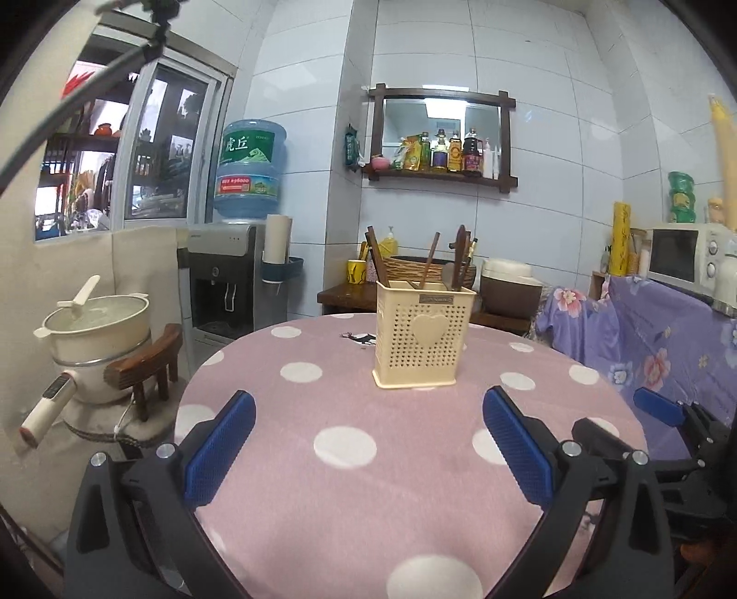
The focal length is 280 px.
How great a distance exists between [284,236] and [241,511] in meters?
0.851

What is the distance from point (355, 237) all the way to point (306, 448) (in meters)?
1.241

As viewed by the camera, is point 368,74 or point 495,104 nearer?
point 495,104

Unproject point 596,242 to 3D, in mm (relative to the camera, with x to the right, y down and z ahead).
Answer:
(1198, -358, 1102)

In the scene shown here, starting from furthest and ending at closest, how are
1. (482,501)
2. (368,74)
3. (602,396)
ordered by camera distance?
(368,74)
(602,396)
(482,501)

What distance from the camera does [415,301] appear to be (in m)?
0.385

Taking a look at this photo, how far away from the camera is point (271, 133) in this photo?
84.7cm

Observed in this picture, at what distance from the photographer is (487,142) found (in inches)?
42.84

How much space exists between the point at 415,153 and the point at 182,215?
108.2cm

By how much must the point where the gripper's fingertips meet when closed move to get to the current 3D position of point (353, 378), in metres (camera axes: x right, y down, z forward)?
(-0.025, 0.075, 0.317)

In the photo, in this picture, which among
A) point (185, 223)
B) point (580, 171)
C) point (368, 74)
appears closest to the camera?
point (185, 223)

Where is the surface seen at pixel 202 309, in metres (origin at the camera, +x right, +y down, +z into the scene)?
(-0.663, 0.000, 0.984)

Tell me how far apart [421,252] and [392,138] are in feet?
2.078

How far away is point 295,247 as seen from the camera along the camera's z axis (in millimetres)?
1111

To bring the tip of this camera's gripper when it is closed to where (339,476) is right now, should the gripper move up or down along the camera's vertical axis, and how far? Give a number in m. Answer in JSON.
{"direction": "down", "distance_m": 0.129}

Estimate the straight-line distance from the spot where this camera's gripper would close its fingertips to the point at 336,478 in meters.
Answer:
0.172

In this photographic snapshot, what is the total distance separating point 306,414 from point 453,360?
0.786 feet

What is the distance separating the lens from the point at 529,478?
0.066 metres

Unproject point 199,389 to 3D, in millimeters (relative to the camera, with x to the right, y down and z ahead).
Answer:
(-251, 118, 352)

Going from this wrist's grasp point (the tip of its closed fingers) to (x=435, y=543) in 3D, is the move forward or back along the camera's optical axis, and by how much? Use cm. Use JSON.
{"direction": "forward", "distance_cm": 3.6}

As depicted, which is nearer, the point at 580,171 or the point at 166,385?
the point at 166,385

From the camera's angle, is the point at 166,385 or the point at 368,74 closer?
the point at 166,385

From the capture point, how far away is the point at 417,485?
0.234m

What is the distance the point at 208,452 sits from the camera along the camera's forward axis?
6.8 centimetres

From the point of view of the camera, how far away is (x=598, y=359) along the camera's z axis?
76.6 cm

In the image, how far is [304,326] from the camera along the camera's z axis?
66.7cm

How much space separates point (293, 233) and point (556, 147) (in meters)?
1.392
